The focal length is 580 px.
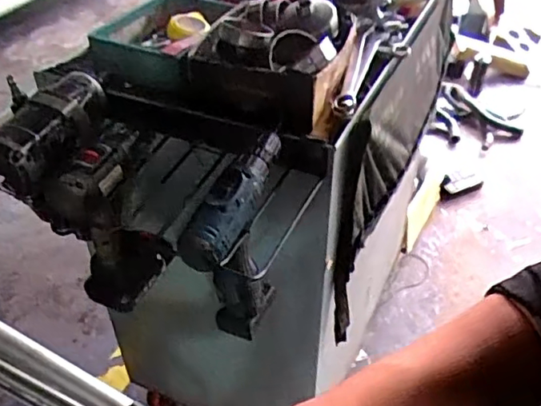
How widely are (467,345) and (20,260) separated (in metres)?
1.88

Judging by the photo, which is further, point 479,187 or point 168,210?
point 479,187

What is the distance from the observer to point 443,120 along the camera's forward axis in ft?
8.09

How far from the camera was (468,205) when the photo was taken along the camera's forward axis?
208.0 cm

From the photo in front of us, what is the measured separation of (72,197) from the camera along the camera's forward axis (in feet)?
2.19

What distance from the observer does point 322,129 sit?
2.391ft

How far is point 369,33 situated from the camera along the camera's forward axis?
858mm

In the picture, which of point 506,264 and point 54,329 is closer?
point 54,329

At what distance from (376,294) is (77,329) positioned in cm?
90.6

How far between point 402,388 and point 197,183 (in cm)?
41.3

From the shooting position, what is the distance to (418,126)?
1010 millimetres

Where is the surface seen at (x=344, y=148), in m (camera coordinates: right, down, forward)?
(0.090, -0.066, 0.701)

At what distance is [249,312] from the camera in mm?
706

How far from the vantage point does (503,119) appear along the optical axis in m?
2.58

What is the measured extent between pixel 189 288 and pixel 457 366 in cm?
60.9

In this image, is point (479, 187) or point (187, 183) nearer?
point (187, 183)

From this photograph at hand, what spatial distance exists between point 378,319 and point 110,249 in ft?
3.71

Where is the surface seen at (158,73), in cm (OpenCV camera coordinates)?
(-15.3, -17.7, 79.1)

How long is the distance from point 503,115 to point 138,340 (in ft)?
6.61

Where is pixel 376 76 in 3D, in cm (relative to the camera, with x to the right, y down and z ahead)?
(14.7, -17.6, 80.4)

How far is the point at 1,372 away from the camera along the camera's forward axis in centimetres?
48.2

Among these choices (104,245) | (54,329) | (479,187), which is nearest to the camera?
(104,245)

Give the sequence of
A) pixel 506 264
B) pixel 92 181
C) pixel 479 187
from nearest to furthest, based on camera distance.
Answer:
pixel 92 181 → pixel 506 264 → pixel 479 187
